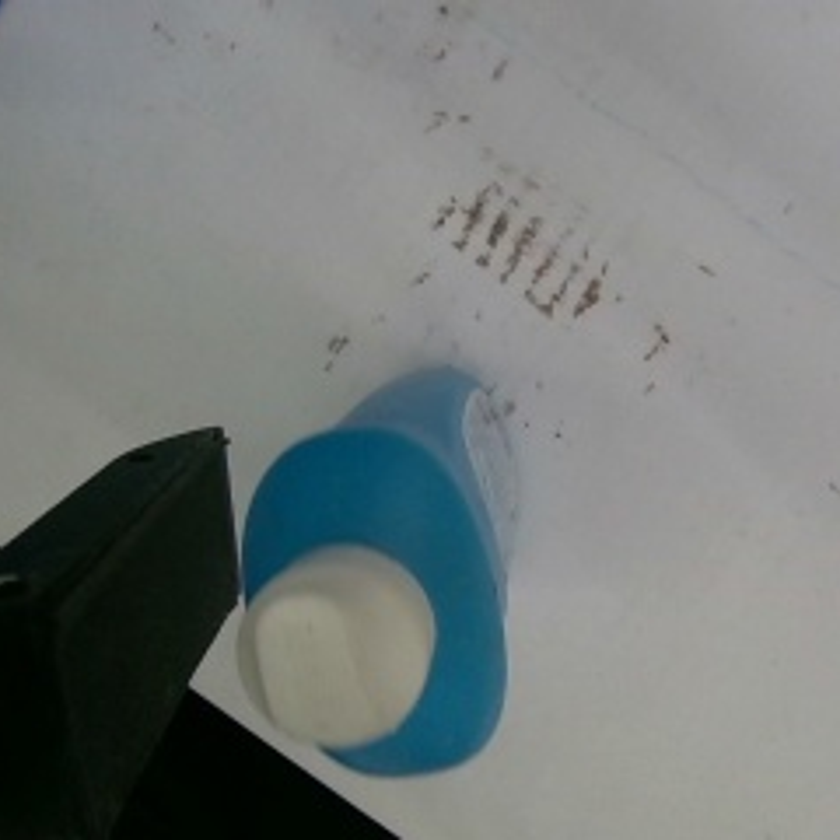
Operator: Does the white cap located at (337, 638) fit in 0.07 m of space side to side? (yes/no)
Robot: yes
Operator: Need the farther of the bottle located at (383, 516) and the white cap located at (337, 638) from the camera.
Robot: the bottle
